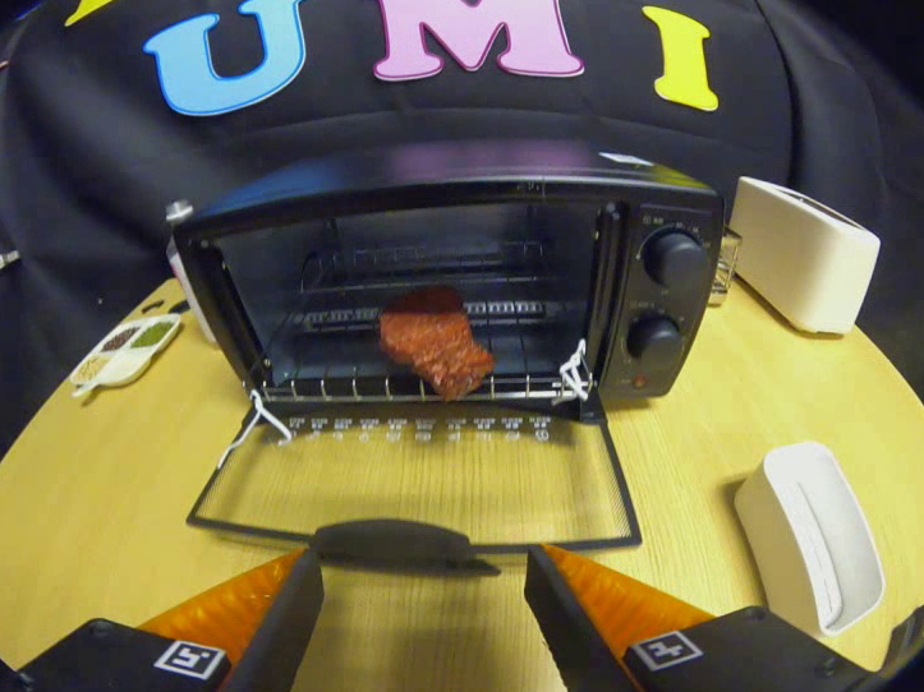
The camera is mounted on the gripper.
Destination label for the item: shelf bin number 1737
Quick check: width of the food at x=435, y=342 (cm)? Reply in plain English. Edge to edge, the food at x=435, y=342 spans 5.2 centimeters.
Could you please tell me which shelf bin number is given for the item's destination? The item should go to shelf bin number 1737.
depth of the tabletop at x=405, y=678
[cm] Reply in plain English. From the viewpoint of this photo, the tabletop at x=405, y=678 is 16.7 centimeters away.
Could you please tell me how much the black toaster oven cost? Can't tell from the photo.
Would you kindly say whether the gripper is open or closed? It's open.
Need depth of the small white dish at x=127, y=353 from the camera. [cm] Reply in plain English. The small white dish at x=127, y=353 sits 44.5 centimeters from the camera.
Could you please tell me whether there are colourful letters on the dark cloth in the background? Yes, there are.
